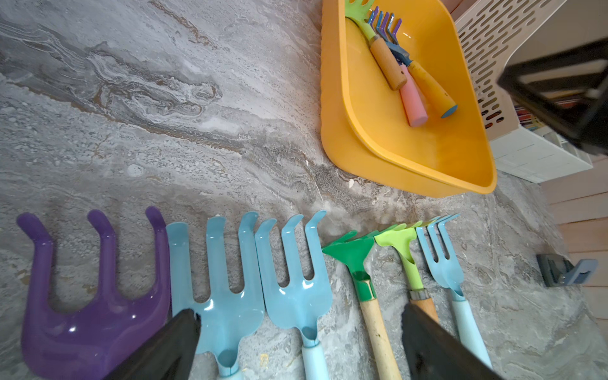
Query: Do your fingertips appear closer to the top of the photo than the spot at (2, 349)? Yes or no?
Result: yes
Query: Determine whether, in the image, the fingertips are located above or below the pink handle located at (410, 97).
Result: below
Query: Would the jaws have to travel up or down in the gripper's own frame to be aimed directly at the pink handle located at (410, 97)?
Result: up
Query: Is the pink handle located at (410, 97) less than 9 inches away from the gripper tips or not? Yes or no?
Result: no
